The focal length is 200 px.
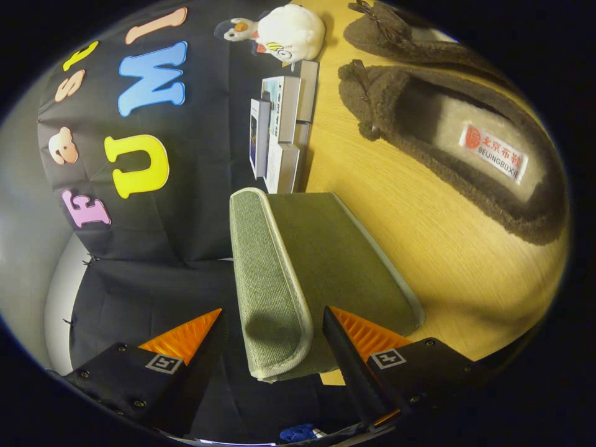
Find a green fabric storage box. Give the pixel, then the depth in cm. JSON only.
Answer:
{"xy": [343, 261], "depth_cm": 22.1}

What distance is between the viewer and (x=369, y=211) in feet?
0.921

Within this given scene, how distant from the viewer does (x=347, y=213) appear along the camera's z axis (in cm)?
30.6

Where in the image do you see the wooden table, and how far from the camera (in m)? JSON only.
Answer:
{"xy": [429, 248], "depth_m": 0.183}

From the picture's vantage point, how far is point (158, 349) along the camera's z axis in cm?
6.5

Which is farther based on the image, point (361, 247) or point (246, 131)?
point (246, 131)

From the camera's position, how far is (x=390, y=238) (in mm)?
245

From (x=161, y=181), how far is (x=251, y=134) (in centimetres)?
51.5

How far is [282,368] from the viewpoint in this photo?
10.1cm

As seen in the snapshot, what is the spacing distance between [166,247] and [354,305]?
1.152 meters

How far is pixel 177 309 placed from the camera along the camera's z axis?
29.94 inches

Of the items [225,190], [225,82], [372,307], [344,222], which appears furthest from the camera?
[225,190]

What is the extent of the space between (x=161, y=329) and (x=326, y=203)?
0.939m

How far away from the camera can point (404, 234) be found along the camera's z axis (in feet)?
0.723

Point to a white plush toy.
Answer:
[293,31]

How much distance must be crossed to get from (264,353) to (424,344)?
0.334 ft

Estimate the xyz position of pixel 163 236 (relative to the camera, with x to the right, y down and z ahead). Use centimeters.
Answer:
(-73.0, 7.4, 93.9)

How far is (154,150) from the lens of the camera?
0.636m

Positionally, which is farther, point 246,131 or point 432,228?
point 246,131

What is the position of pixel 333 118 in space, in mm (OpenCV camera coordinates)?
(66, -208, 308)
